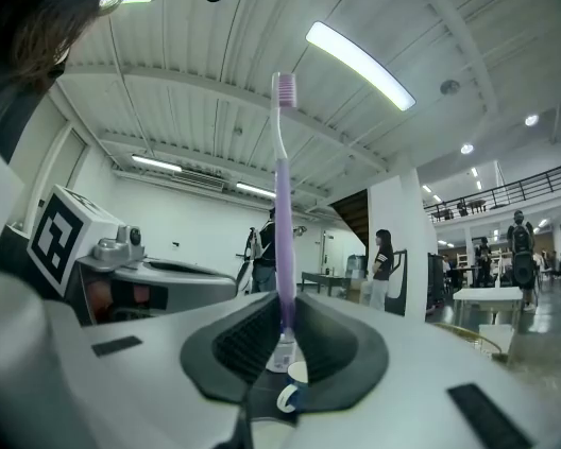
Q: nearer the camera? the point at (x=381, y=155) or the point at (x=177, y=225)
[1] the point at (x=381, y=155) [2] the point at (x=177, y=225)
A: 1
Q: Need depth of the point at (x=390, y=163) from the camera.
[1] 1.30 m [2] 2.21 m
A: 2
Q: distance camera the point at (x=220, y=238)
[1] 2.34 m [2] 4.23 m [3] 7.66 m [4] 1.29 m
A: 2
Q: What's farther from the viewpoint: the point at (x=398, y=194) or the point at (x=160, y=220)?
[1] the point at (x=398, y=194) [2] the point at (x=160, y=220)
A: 2
Q: I want to know how far the point at (x=308, y=199) is from the camera.
[1] 2.04 m [2] 4.11 m [3] 8.32 m
A: 2
Q: Please give distance of the point at (x=160, y=220) from the point at (x=220, y=238).
[1] 3.70 m [2] 1.66 m [3] 2.48 m [4] 1.12 m
A: 2
